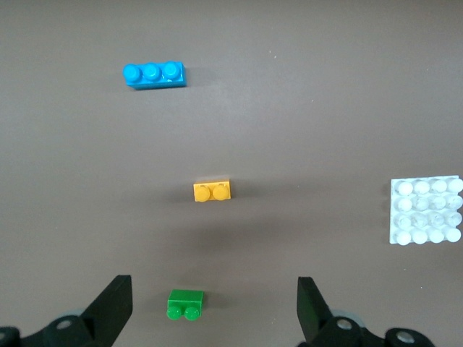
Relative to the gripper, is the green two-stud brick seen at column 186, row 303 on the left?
yes

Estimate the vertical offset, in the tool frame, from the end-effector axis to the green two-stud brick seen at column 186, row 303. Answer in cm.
Move 20.2 cm down.

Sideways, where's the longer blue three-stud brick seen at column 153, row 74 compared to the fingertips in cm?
Approximately 11.8 cm left.

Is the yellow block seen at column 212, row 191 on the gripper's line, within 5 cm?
yes

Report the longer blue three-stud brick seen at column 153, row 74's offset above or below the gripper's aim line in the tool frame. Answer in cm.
It's 19.9 cm up.

